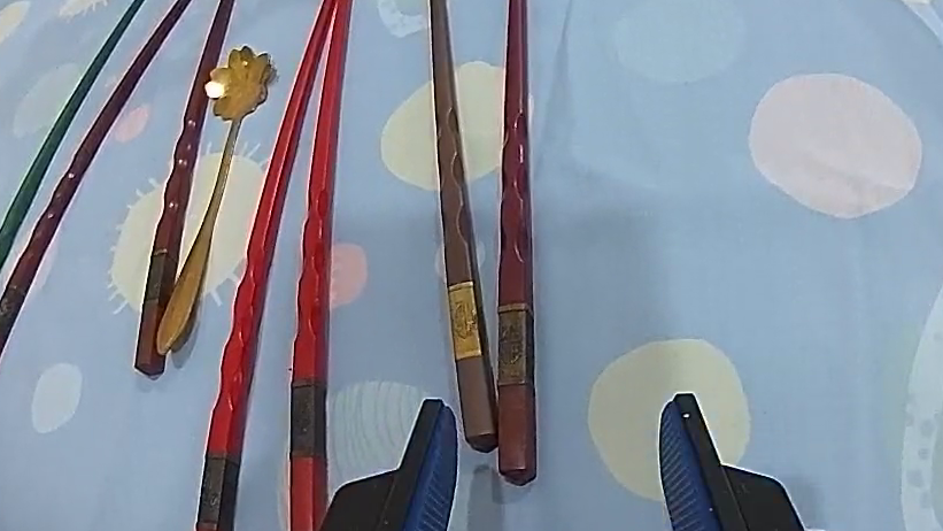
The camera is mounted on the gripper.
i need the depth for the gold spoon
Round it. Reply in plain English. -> Its depth is about 9 inches.
